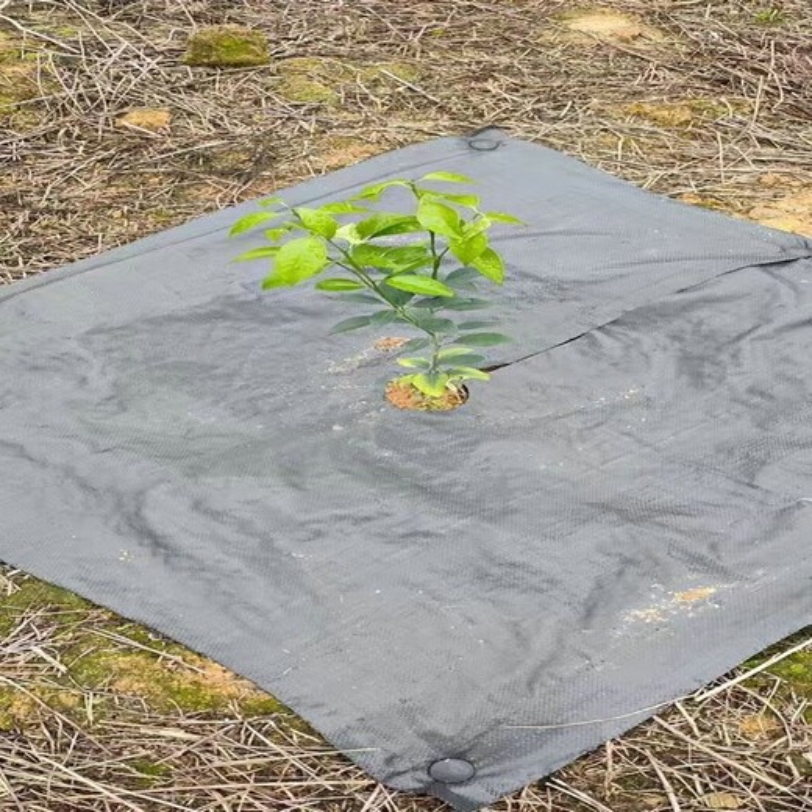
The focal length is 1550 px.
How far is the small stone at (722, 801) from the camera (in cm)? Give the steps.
Edges: (701, 801), (744, 801)
Actual size ≈ 5.4 cm
Apparent size = 744 - 701 = 43 px
Distance = focal length × actual size / apparent size = 1550 × 5.4 / 43 = 194.7 cm
